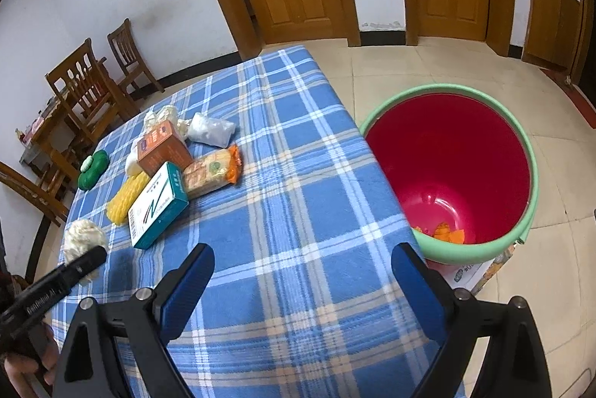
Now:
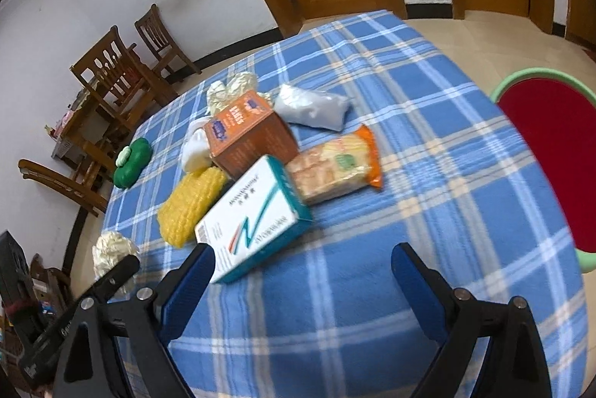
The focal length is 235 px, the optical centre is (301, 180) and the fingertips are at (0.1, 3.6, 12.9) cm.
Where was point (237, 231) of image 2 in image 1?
[148, 209]
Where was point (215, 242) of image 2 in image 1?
[137, 218]
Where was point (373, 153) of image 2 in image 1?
[236, 161]
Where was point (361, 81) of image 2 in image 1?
[252, 110]
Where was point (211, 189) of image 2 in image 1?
[139, 185]
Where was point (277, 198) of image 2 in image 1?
[167, 186]
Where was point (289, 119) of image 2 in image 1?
[195, 139]
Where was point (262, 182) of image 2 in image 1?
[162, 178]
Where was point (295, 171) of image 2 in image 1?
[187, 173]
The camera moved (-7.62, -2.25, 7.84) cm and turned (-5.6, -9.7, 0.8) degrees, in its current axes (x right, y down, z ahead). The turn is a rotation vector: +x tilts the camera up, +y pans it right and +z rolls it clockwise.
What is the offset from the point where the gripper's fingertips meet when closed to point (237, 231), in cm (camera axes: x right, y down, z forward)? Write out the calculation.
In image 1: (148, 209)
Lens distortion: too large to triangulate
Estimated depth ≈ 14.2 cm
Right of the camera ≈ -4.1 cm
Down from the camera ≈ 3.2 cm
Offset = (right, down, depth) - fingertips = (-4.1, 3.2, 14.2) - (0.1, 3.6, 12.9) = (-4.2, -0.4, 1.3) cm
Would the fingertips close on that exact spot? maybe
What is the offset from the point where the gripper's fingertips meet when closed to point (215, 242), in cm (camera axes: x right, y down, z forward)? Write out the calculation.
In image 1: (137, 218)
Lens distortion: too large to triangulate
Estimated depth ≈ 15.2 cm
Right of the camera ≈ -6.0 cm
Down from the camera ≈ 4.3 cm
Offset = (right, down, depth) - fingertips = (-6.0, 4.3, 15.2) - (0.1, 3.6, 12.9) = (-6.1, 0.7, 2.3) cm
Would the fingertips close on that exact spot? no
